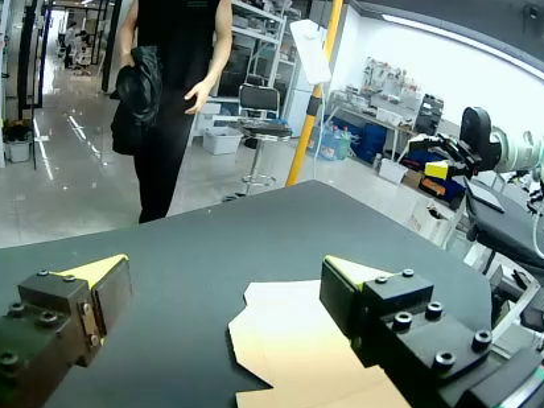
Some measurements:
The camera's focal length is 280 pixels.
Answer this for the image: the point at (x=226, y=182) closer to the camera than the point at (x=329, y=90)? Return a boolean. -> True
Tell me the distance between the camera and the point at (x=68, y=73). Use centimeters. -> About 362 cm
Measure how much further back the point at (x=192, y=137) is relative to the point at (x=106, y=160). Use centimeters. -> About 88 cm
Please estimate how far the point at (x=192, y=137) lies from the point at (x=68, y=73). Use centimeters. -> About 317 cm
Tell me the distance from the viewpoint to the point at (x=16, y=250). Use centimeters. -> About 29 cm
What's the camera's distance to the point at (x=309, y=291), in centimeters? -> About 45 cm
